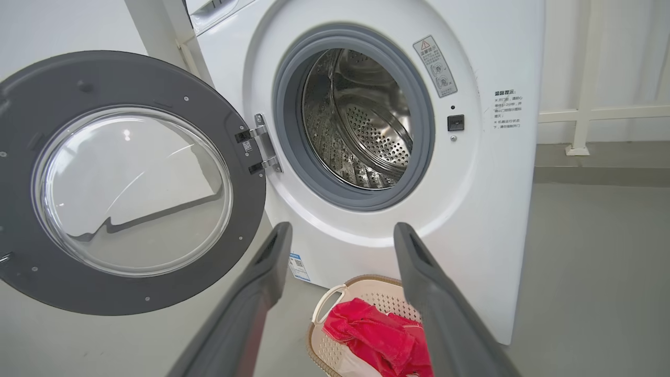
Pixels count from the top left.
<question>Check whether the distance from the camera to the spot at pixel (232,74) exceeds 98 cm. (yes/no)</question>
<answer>no</answer>
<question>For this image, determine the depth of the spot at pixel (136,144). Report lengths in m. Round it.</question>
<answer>Roughly 0.41 m.</answer>
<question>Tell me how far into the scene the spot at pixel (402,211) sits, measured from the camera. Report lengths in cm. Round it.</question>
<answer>Around 48 cm.</answer>
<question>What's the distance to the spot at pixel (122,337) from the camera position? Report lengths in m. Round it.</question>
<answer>That's 0.76 m.</answer>
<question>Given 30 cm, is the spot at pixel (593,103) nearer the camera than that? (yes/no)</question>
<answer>no</answer>
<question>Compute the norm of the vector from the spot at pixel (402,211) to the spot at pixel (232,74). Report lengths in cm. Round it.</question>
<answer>Somewhere around 43 cm.</answer>
